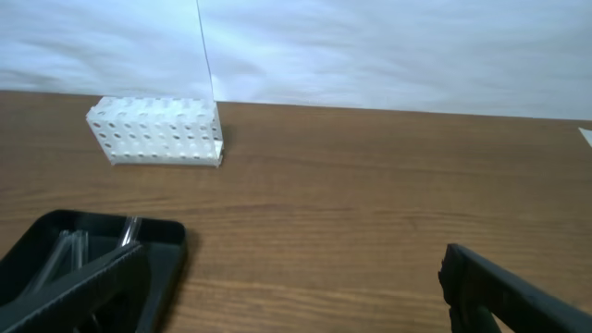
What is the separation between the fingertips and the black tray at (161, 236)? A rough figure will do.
33 cm.
